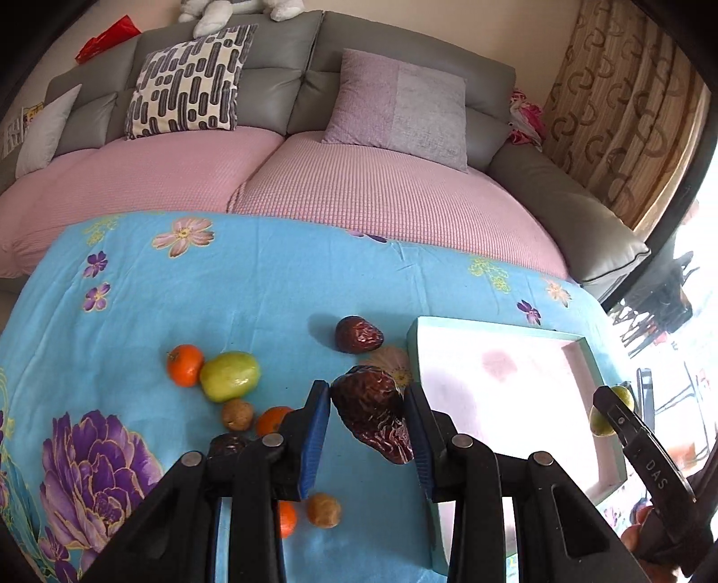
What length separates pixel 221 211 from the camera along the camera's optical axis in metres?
0.397

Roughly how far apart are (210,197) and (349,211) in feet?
0.813

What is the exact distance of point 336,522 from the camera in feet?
0.492

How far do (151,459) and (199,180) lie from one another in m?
0.463

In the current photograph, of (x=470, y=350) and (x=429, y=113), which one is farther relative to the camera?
(x=429, y=113)

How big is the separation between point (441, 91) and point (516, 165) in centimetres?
35.8

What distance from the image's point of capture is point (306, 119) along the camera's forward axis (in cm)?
69.7

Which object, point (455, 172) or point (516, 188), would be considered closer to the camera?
point (455, 172)

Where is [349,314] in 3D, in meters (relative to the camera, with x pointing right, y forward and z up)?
(-0.015, 0.280, 0.002)

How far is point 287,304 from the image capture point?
269 mm

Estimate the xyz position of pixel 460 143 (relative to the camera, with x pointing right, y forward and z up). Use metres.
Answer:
(0.271, 0.627, 0.485)

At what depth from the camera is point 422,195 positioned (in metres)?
0.489

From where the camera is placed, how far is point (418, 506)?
0.579 ft

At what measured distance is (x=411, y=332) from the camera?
25.7 centimetres

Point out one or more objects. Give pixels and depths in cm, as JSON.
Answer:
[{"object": "wrinkled dark date", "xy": [374, 414], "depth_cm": 10.4}, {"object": "blue floral cloth", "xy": [224, 287], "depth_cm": 26.1}]

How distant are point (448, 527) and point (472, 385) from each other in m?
0.141

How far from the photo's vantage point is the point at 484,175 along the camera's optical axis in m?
0.756

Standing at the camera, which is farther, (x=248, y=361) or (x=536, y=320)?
(x=536, y=320)
